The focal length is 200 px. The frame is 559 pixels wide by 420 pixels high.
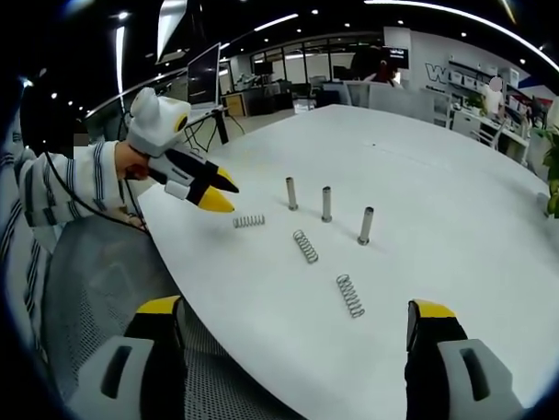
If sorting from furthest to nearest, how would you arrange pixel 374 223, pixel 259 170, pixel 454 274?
pixel 259 170 → pixel 374 223 → pixel 454 274

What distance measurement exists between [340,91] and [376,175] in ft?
15.167

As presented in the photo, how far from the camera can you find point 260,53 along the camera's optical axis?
183.73 inches

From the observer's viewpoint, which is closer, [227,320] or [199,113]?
[227,320]

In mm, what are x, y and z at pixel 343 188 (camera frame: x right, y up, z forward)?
(124, 43, 362)

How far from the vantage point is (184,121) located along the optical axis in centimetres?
21.1

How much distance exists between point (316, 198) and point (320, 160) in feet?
0.523

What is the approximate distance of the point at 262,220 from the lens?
0.322m

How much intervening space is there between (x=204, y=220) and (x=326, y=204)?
0.226 metres

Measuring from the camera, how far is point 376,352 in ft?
0.457

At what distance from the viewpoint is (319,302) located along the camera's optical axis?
20.0 cm

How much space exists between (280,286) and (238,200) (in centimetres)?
21.2

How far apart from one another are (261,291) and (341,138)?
1.750ft

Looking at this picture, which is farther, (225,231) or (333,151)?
(333,151)

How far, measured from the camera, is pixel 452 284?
0.544 feet

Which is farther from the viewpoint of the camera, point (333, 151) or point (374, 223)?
point (333, 151)

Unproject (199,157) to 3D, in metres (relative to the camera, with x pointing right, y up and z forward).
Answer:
(-0.124, 0.082, 0.277)

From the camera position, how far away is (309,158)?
1.584ft

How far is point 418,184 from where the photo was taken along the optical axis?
0.339 meters

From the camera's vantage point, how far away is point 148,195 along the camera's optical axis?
0.496 meters

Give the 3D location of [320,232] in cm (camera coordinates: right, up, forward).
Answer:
(6.1, -3.4, 28.4)

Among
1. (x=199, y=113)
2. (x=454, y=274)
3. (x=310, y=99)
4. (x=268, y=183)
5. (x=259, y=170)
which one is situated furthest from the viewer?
(x=310, y=99)

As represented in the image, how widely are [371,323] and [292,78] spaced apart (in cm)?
612.8
